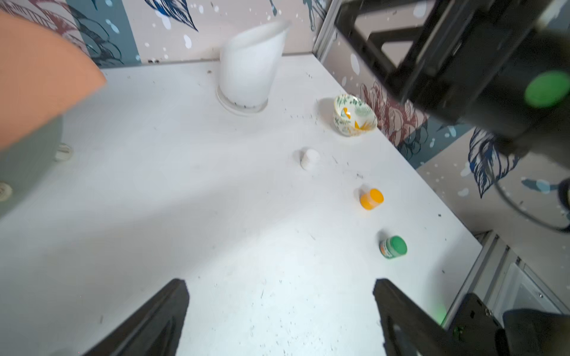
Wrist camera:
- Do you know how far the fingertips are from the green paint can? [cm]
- It's 34.0 centimeters.
